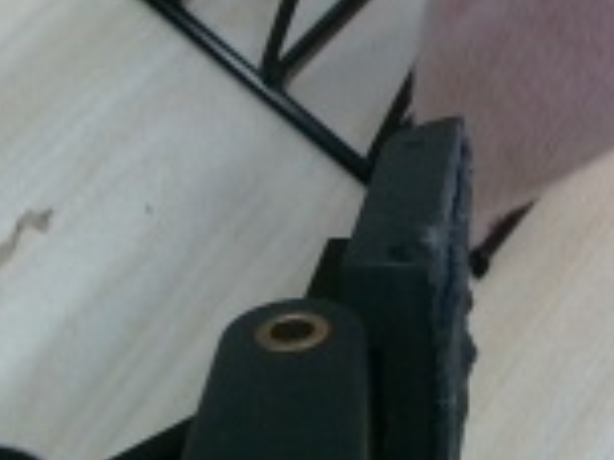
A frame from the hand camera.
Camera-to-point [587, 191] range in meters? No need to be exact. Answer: Maybe 0.20 m.
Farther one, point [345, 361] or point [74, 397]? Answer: Point [74, 397] is the farther one.
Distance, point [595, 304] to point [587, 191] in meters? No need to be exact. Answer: ~0.03 m
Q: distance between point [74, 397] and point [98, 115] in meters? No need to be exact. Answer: Looks like 0.06 m.
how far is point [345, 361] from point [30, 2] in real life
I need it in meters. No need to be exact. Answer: About 0.17 m apart.
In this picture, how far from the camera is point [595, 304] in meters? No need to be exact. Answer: Depth: 0.19 m.
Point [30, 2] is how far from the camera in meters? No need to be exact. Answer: It's about 0.22 m away.
